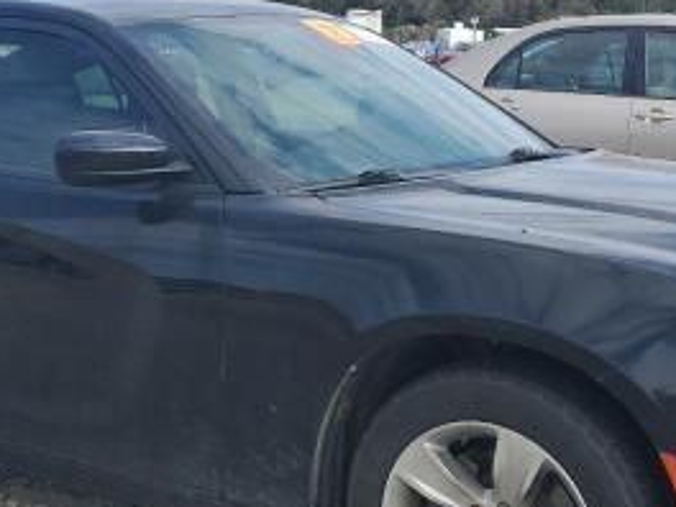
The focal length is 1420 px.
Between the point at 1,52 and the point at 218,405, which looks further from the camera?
the point at 1,52

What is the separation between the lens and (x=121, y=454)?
3.72m

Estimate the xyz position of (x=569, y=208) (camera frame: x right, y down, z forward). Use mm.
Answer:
(557, -105, 3475)

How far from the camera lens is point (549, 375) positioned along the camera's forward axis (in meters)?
3.10

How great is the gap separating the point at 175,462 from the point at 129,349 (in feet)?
1.04

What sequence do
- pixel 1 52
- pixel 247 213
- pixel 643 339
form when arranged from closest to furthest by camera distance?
pixel 643 339 < pixel 247 213 < pixel 1 52

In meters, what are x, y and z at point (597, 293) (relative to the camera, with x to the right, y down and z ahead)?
(0.54, 0.08, 3.00)

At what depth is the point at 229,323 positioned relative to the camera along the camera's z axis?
3471 millimetres

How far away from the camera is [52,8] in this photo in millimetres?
4098

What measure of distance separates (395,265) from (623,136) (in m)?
5.81

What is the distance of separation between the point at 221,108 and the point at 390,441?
105 centimetres

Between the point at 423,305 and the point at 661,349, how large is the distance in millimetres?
545

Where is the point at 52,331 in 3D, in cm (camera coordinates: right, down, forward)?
(-77, 21, 381)

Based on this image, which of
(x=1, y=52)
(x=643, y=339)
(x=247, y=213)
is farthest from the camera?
(x=1, y=52)

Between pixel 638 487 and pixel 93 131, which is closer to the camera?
pixel 638 487

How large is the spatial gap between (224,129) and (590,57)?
18.9 ft

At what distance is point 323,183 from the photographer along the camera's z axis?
3636 millimetres

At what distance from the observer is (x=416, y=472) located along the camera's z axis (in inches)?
126

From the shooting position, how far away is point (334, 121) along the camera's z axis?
3950 millimetres

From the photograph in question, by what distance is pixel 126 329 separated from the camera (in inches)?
144

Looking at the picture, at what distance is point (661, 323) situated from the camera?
291 cm

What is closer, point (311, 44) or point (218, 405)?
point (218, 405)

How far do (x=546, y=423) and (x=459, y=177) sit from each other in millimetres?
1009
